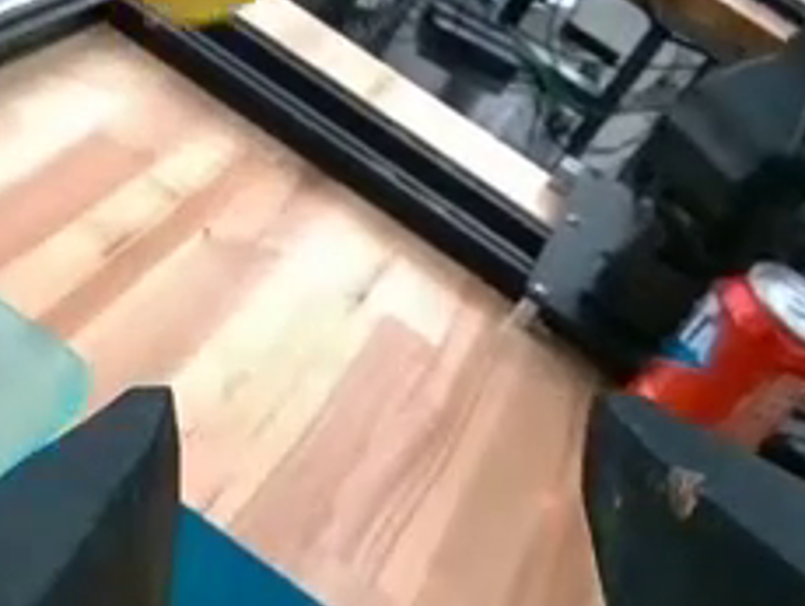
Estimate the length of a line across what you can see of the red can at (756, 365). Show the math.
Physical size: about 6.2 cm
Endpoints: (694, 313), (799, 401)
Size in the image = sqrt((799 - 694)^2 + (401 - 313)^2) = 137 px
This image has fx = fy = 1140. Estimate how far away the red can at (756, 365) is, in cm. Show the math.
Distance = focal length * physical size / size in the image = 1140 * 6.2 / 137 = 51.6 cm
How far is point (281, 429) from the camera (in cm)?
50.1
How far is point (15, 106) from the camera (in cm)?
59.1
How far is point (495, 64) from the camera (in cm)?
270.2
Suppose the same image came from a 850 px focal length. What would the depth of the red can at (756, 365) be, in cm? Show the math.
Distance = focal length * physical size / size in the image = 850 * 6.2 / 137 = 38.5 cm
